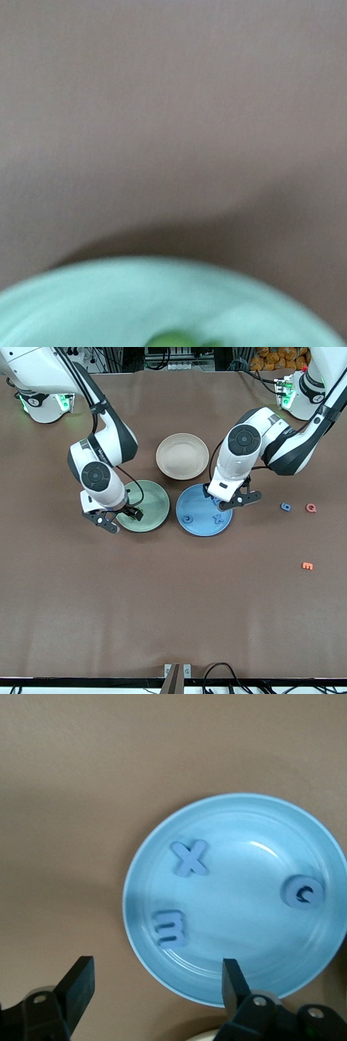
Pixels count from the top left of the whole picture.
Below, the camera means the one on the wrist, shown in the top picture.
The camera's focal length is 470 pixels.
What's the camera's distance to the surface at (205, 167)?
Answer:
It's roughly 18.8 centimeters from the lens.
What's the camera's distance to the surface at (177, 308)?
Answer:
It's roughly 19.0 centimeters from the lens.
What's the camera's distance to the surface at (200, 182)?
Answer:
It's roughly 18.9 centimeters from the lens.
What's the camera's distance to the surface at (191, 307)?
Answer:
It's roughly 19.0 centimeters from the lens.
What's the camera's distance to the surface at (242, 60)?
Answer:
It's roughly 17.9 centimeters from the lens.
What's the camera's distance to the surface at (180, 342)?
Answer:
It's roughly 18.9 centimeters from the lens.
